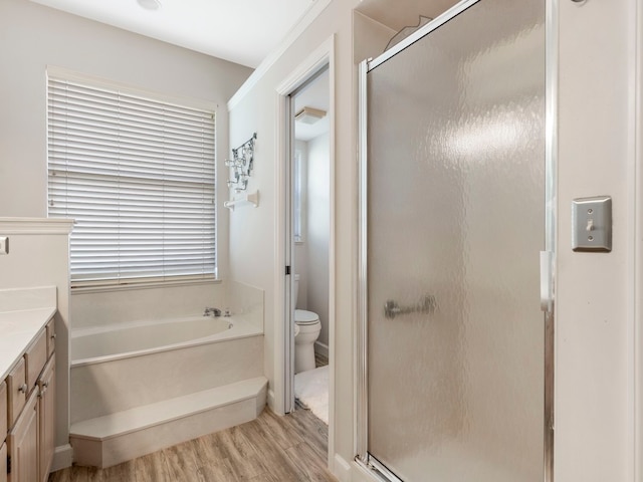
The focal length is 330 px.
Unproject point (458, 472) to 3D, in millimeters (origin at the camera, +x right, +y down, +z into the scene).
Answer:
(470, 794, 1135)

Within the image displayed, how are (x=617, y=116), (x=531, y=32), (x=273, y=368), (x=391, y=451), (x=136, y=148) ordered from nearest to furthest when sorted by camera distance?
(x=617, y=116) → (x=531, y=32) → (x=391, y=451) → (x=273, y=368) → (x=136, y=148)

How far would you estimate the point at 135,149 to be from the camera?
112 inches

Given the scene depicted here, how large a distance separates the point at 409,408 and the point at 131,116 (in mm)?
3010

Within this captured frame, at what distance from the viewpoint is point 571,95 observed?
78cm

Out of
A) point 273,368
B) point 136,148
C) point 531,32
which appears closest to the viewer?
point 531,32

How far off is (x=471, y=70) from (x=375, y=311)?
101 centimetres

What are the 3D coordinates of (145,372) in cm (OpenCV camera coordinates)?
(-114, 85, 213)

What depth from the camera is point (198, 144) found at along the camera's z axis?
10.3ft

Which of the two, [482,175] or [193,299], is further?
[193,299]

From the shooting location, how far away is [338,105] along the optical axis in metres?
1.68

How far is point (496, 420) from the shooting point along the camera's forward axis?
100 cm

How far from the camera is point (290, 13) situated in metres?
2.39

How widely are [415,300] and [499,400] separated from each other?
0.43m

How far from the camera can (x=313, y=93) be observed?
2838 millimetres

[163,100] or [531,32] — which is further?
[163,100]

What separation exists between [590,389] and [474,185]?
24.1 inches

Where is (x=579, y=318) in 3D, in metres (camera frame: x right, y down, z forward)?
(0.59, 0.18, 0.76)

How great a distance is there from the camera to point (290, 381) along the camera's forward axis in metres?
2.32

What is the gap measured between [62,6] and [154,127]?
37.9 inches

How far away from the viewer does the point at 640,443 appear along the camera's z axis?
2.15ft

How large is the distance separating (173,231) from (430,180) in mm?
2526

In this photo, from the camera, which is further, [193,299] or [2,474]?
[193,299]
